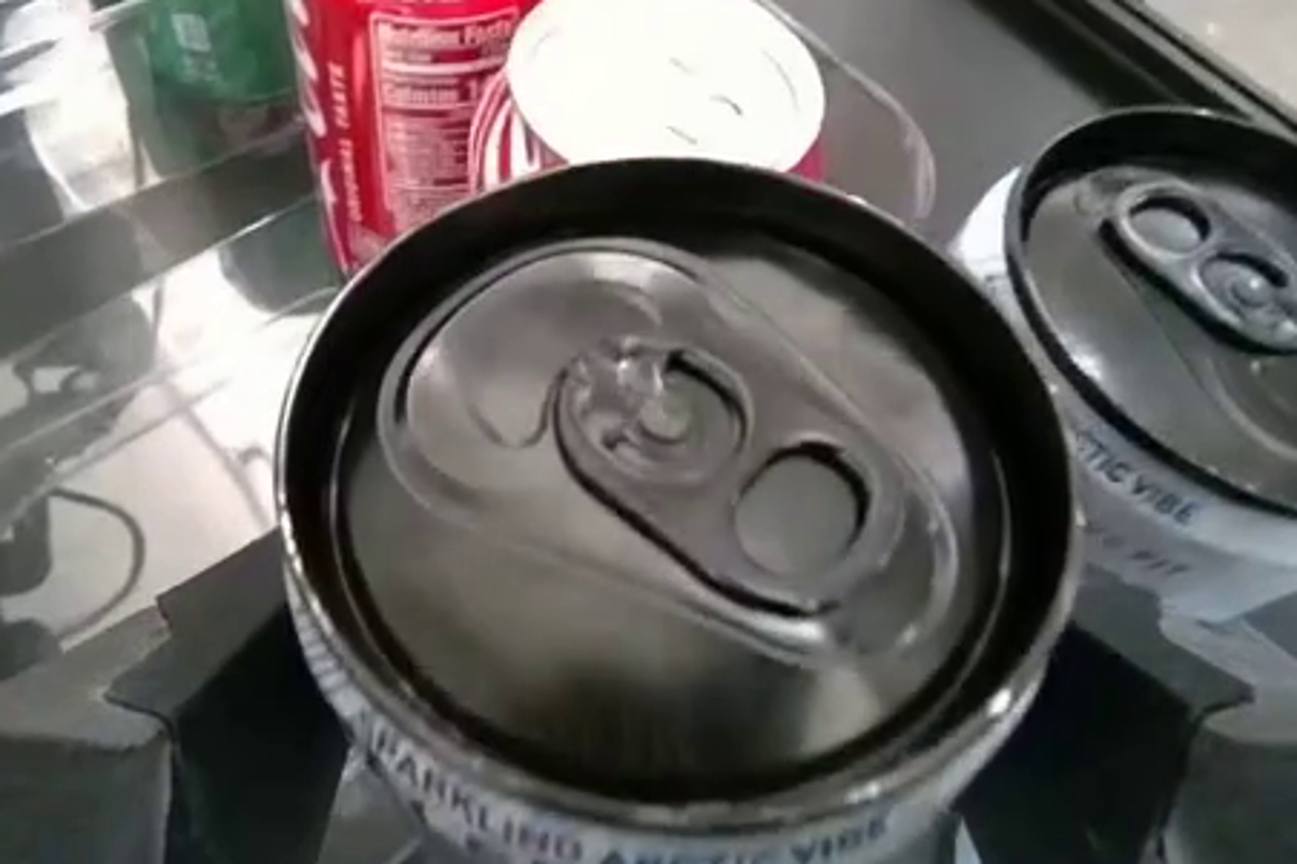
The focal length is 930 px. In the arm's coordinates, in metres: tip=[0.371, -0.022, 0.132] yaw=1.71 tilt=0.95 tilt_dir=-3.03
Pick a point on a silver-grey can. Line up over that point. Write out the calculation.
Silver-grey can: at (675, 498)
Where the gripper would land: (628, 530)
Gap right in the image ≈ -0.002 m
Gap up in the image ≈ -0.015 m (measured parallel to the ground, though from here the point appears above the landing spot)
Image right, in the arm's axes = (cos(yaw), sin(yaw)) = (cos(1.71), sin(1.71)) = (-0.139, 0.990)
Image up, in the arm's axes = (-sin(yaw), cos(yaw)) = (-0.990, -0.139)
Move = gap right × image right + gap up × image up = -0.002 × (-0.139, 0.990) + (-0.015) × (-0.990, -0.139) = (0.015, 0.000) m
New position = tip + move = (0.371, -0.022) + (0.015, 0.000) = (0.386, -0.022) m
Length of the move = √(0.015² + 0.000²) = 0.015 m
Lined up before the move (within 0.02 m)? 0.015 < 0.02, so yes
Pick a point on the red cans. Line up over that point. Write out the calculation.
Red cans: at (426, 24)
Where the gripper would land: (628, 530)
Gap right in the image ≈ -0.034 m
Gap up in the image ≈ 0.120 m
Image right, in the arm's axes = (cos(yaw), sin(yaw)) = (cos(1.71), sin(1.71)) = (-0.139, 0.990)
Image up, in the arm's axes = (-sin(yaw), cos(yaw)) = (-0.990, -0.139)
Move = gap right × image right + gap up × image up = -0.034 × (-0.139, 0.990) + 0.120 × (-0.990, -0.139) = (-0.114, -0.050) m
New position = tip + move = (0.371, -0.022) + (-0.114, -0.050) = (0.257, -0.072) m
Length of the move = √((-0.114)² + (-0.050)²) = 0.124 m
Lined up before the move (within 0.02 m)? 0.124 ≥ 0.02, so no
